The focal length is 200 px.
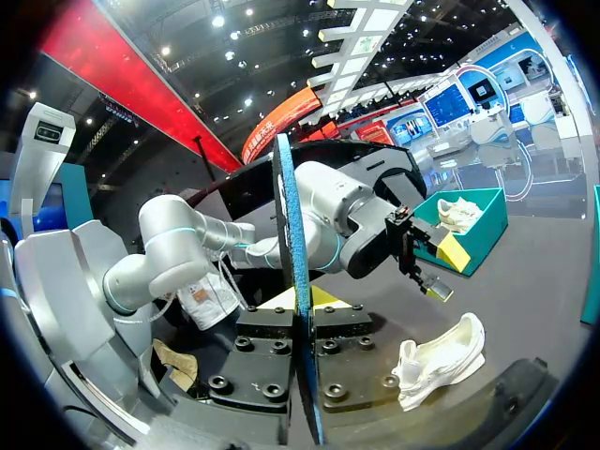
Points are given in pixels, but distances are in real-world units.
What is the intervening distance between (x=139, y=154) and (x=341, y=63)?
7530 millimetres

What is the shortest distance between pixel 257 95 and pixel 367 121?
435.9 centimetres

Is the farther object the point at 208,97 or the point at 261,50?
the point at 208,97

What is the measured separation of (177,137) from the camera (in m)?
5.01

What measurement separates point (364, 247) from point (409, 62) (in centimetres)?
905.1

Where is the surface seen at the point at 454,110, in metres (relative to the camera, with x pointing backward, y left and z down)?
(-4.609, -5.134, -3.609)

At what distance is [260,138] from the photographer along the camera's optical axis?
247.43 inches

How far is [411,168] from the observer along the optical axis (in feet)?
9.40

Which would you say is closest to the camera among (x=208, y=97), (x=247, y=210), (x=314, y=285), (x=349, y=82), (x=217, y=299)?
(x=314, y=285)

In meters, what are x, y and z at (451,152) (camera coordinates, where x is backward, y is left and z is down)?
(-4.962, -4.836, -2.080)

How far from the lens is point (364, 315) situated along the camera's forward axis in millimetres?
78

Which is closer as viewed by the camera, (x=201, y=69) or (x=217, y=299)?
(x=217, y=299)

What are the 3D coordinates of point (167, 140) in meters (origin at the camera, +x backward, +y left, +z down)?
(-5.126, 4.542, -2.516)

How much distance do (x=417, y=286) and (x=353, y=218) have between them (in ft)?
1.40

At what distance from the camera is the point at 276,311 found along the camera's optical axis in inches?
3.34

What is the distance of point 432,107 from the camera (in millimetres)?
5637

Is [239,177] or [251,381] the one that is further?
[239,177]

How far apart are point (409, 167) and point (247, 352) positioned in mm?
3399

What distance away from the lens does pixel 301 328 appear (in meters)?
0.09

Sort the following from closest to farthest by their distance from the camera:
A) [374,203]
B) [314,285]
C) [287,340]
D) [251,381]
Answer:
[251,381] → [287,340] → [374,203] → [314,285]

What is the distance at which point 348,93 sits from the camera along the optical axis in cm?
659.3

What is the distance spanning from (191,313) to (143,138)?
20.941 feet

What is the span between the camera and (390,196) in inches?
106.70
